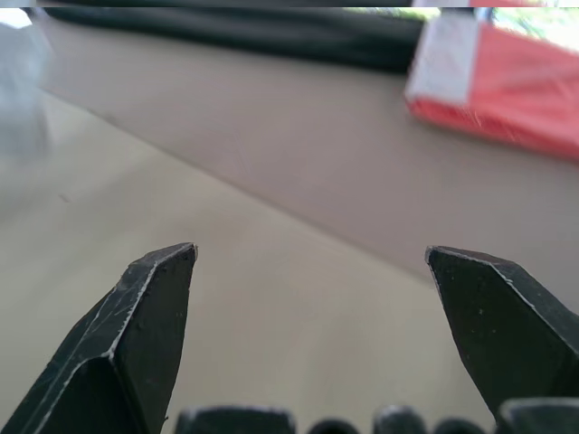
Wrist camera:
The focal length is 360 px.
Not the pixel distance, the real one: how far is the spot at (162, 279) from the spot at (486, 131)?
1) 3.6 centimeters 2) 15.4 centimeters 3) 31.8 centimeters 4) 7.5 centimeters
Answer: 3) 31.8 centimeters
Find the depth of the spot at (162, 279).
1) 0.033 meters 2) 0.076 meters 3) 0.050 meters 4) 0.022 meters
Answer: 2) 0.076 meters
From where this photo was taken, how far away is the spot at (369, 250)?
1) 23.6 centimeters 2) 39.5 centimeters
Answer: 1) 23.6 centimeters
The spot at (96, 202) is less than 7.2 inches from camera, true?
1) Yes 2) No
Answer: 2) No
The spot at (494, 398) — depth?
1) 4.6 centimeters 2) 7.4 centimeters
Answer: 2) 7.4 centimeters
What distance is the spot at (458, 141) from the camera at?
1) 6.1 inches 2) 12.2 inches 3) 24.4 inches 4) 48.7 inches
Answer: 2) 12.2 inches
